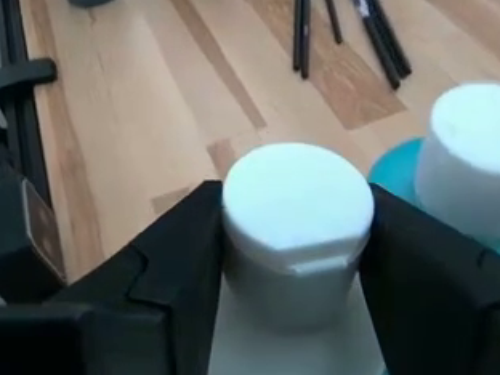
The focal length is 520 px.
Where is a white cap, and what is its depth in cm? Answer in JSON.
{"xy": [298, 205], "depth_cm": 9.2}
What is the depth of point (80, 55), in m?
0.41
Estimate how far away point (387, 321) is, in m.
0.09
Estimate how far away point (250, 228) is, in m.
0.09
